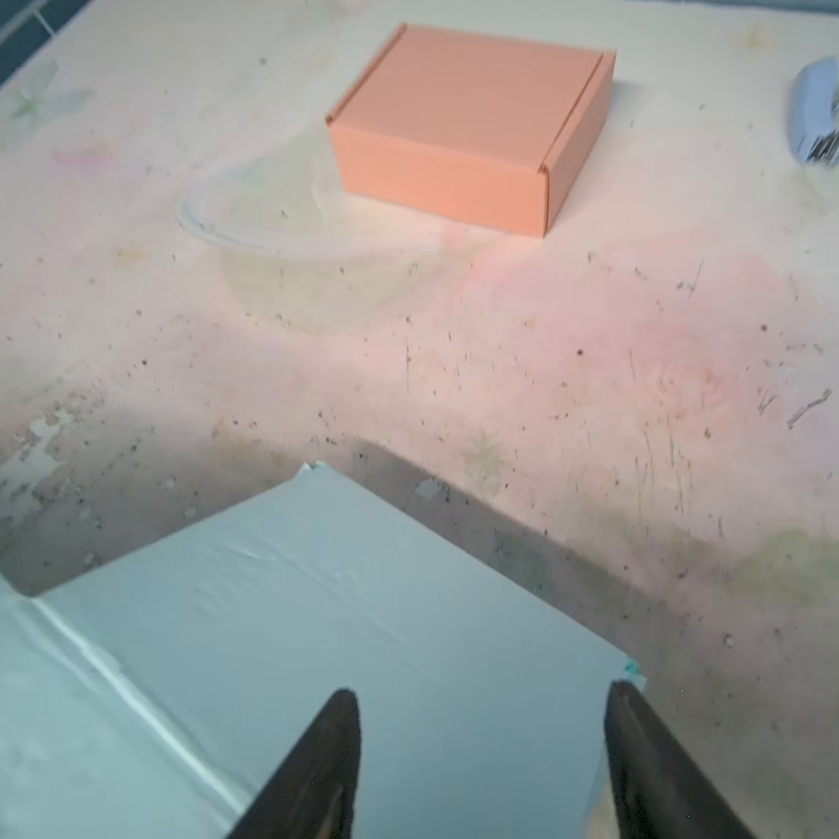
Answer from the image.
### Sideways and up-down adjustment to point the claw at the box at (467, 120)?
About 0.1cm left and 11.9cm up.

### how far ahead of the gripper tips is the box at (467, 120) along its axis
Estimated 26.9cm.

